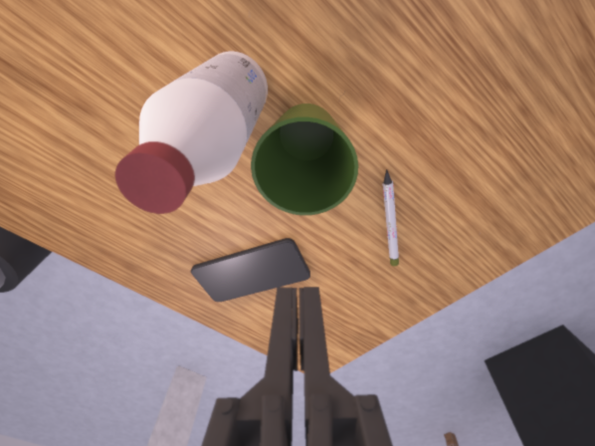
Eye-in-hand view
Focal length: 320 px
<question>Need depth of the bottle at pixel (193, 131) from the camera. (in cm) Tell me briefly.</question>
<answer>About 15.7cm.</answer>
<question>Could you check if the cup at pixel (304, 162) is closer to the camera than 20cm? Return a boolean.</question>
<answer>false</answer>
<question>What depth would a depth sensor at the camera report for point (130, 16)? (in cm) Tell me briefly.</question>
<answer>Looks like 26.2cm.</answer>
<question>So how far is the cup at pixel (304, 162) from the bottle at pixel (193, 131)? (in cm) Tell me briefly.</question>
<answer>Close to 17.3cm.</answer>
